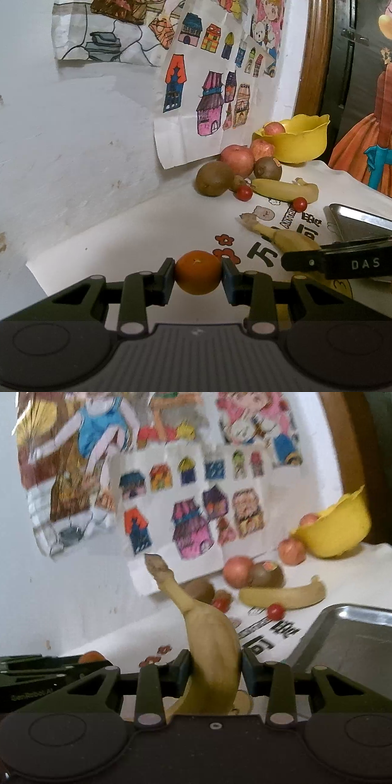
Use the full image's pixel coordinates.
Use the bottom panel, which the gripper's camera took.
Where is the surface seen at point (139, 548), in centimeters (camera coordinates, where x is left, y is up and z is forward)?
(9.9, 7.0, 38.7)

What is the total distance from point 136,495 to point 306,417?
0.559 metres

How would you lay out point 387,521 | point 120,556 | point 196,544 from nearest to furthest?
point 120,556
point 196,544
point 387,521

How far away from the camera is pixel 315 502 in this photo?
0.555 meters

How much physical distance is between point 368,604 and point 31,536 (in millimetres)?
546

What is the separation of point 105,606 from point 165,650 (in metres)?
0.151

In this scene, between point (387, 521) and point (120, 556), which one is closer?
point (120, 556)

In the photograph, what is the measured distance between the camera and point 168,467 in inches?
14.39

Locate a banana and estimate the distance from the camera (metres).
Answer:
(213, 648), 0.119 metres

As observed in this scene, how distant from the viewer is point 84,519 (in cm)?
33.2

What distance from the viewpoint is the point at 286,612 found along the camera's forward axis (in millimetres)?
315

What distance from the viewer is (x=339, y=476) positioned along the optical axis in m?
0.493

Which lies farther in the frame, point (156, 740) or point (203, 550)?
point (203, 550)

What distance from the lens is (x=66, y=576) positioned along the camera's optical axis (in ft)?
1.117

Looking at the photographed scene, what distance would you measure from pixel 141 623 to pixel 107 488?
243 mm

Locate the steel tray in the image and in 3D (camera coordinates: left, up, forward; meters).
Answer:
(373,633), at (-0.220, -0.054, 0.212)

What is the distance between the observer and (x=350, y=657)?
0.197 meters

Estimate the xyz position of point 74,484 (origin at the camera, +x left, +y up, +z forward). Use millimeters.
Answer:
(205, 173, 308)

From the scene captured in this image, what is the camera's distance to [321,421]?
0.447 m
